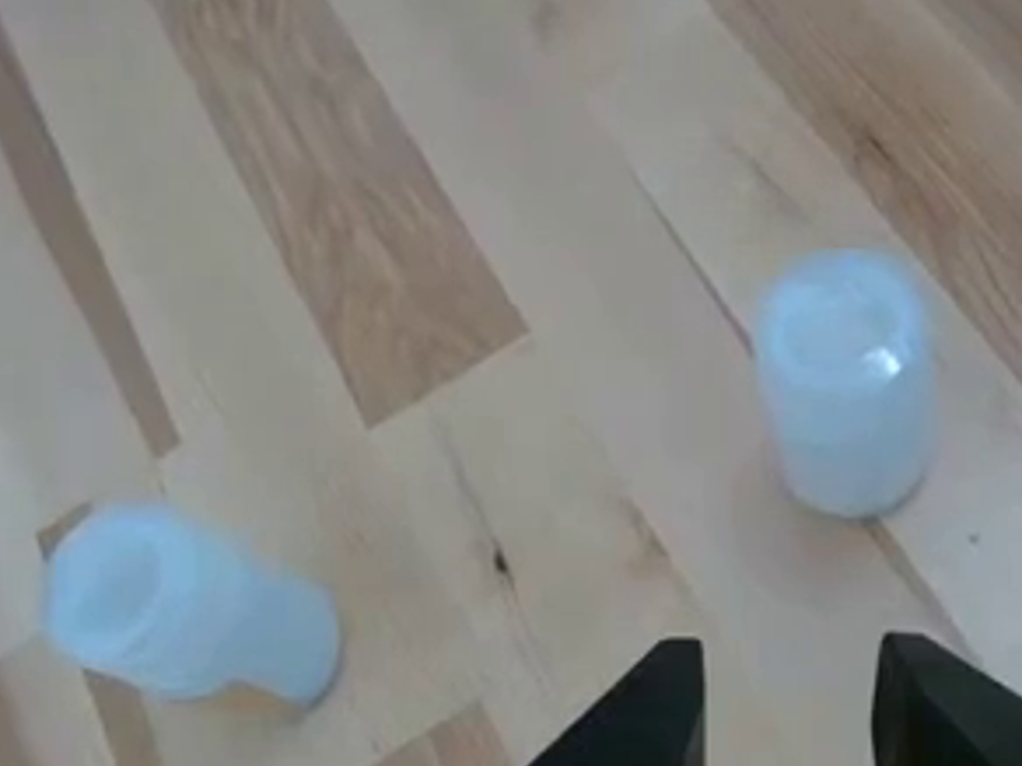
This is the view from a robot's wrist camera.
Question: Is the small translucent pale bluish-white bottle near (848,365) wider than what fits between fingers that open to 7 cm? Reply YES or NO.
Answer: NO

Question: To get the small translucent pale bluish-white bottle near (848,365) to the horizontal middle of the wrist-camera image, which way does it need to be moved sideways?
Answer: left

